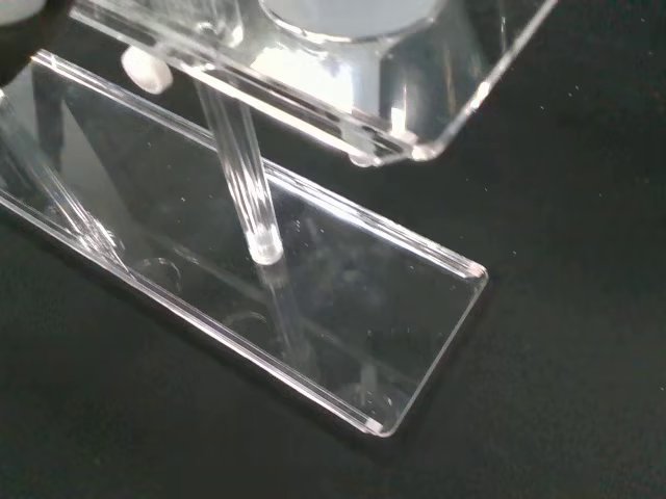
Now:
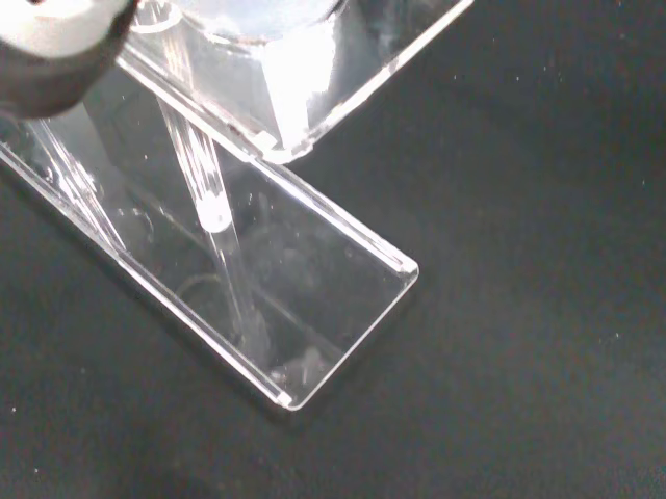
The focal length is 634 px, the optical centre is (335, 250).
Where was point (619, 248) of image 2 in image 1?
out of view
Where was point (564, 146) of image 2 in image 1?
[609, 168]
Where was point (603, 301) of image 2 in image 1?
out of view
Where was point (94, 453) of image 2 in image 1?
out of view
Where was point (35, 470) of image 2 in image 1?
out of view
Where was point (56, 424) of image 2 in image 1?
out of view
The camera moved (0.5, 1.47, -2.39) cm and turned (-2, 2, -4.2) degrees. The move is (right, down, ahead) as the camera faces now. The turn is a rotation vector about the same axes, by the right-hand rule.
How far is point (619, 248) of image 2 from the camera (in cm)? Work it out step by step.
Match in image 1: out of view, so can't triangulate
Depth ~ 33.0 cm
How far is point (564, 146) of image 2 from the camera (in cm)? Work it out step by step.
Match in image 1: (609, 168)
Lens distortion: small
With the camera's turn undone = (609, 168) rotated by (2, -2, 4.2) degrees = (590, 166)
Disparity in x = 590 - 564 = 26 px
Pixels from centre = 590 - 335 = 255 px
Depth = (focal length * move right - pixels from centre * move ahead) / disparity = (634 * 0.5 - 255 * (-2.39)) / 26 = (317 - (-609.45)) / 26 = 926.45 / 26 = 35.6 cm
